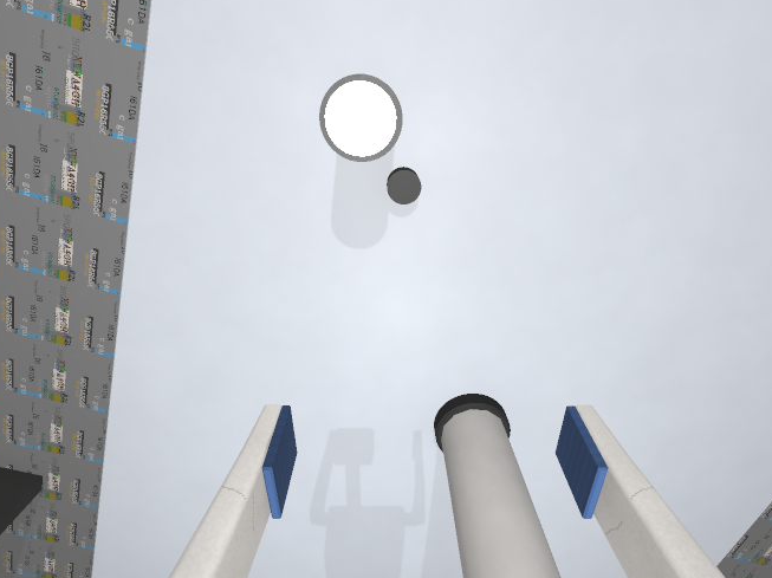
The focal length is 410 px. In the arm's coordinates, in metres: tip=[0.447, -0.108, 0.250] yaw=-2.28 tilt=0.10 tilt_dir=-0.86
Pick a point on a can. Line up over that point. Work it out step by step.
Can: pixel (361, 117)
Going straight down, the gripper lands at: (397, 204)
Gap right in the picture ~ -0.026 m
Gap up in the picture ~ 0.083 m
Picture right, in the arm's axes = (cos(yaw), sin(yaw)) = (cos(-2.28), sin(-2.28)) = (-0.651, -0.759)
Picture up, in the arm's axes = (-sin(yaw), cos(yaw)) = (0.759, -0.651)
Move = gap right * picture right + gap up * picture up = -0.026 * (-0.651, -0.759) + 0.083 * (0.759, -0.651) = (0.080, -0.034) m
Goal = tip + move = (0.447, -0.108) + (0.080, -0.034) = (0.527, -0.142) m
Distance to move = sqrt(0.080**2 + (-0.034)**2) = 0.087 m
Already lined up (within 0.02 m)? 0.087 >= 0.02, so no
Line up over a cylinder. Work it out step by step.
Cylinder: pixel (403, 186)
Going straight down, the gripper lands at: (397, 204)
Gap right in the picture ~ 0.005 m
Gap up in the picture ~ 0.022 m
Picture right, in the arm's axes = (cos(yaw), sin(yaw)) = (cos(-2.28), sin(-2.28)) = (-0.651, -0.759)
Picture up, in the arm's axes = (-sin(yaw), cos(yaw)) = (0.759, -0.651)
Move = gap right * picture right + gap up * picture up = 0.005 * (-0.651, -0.759) + 0.022 * (0.759, -0.651) = (0.013, -0.018) m
Goal = tip + move = (0.447, -0.108) + (0.013, -0.018) = (0.460, -0.126) m
Distance to move = sqrt(0.013**2 + (-0.018)**2) = 0.022 m
Already lined up (within 0.02 m)? 0.022 >= 0.02, so no
